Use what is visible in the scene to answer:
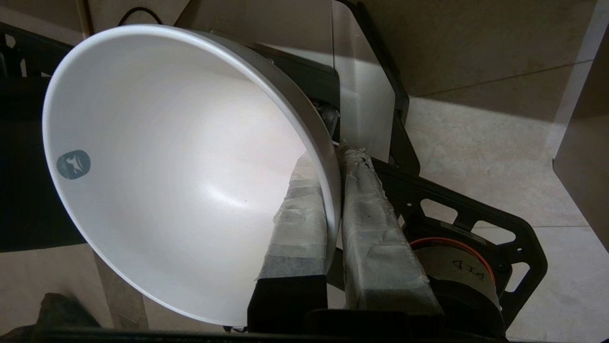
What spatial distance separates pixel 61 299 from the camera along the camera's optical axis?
178.2 cm

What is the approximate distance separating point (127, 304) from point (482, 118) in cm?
173.3

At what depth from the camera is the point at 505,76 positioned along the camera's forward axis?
57.6 centimetres

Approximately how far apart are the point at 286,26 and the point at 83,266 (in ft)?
5.657

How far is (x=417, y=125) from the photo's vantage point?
0.683 metres

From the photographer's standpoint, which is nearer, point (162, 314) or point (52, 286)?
point (162, 314)

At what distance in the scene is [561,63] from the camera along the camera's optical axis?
1.753ft

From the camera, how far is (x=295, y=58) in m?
0.496

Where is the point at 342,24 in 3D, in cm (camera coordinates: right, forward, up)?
(5.4, 45.2, 21.9)

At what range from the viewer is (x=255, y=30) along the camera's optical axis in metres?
0.507

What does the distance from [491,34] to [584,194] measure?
31.7 centimetres

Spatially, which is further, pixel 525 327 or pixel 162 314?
pixel 162 314

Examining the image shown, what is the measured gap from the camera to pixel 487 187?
0.673 meters

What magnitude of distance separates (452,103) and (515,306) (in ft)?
1.438

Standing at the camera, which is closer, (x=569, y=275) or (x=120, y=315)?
(x=569, y=275)

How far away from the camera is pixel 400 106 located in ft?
1.614

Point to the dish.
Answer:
[166,172]

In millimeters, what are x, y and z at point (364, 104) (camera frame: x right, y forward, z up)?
(92, 486, 107)
